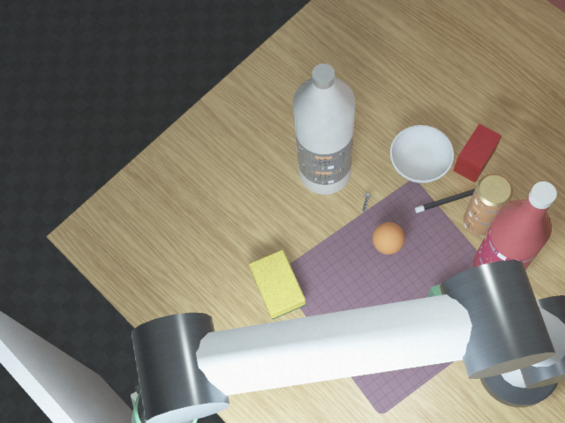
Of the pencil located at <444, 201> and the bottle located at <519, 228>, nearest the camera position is the bottle.
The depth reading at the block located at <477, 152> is 1.28 metres.
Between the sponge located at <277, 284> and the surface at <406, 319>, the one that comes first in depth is the surface at <406, 319>.
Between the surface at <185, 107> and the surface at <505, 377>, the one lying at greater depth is the surface at <185, 107>.
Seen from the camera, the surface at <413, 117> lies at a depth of 1.38 metres.
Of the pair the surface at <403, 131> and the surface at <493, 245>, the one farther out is the surface at <403, 131>.
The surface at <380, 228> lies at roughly 1.26 metres from the camera.
